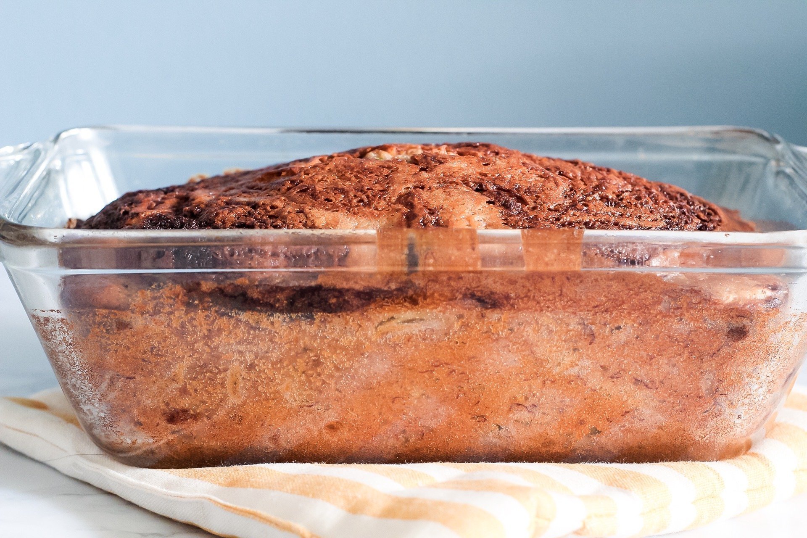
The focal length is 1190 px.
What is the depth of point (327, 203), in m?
0.34
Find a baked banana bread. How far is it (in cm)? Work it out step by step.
Pixel: (418, 323)
Edge pixels: (34, 318), (802, 323)
Size in the image = √((802 - 34)² + (323 - 318)²) = 768 px
Actual size ≈ 21.0 cm
Depth = focal length × actual size / size in the image = 1190 × 21.0 / 768 = 32.5 cm
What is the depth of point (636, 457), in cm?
34.2
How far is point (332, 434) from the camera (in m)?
0.34
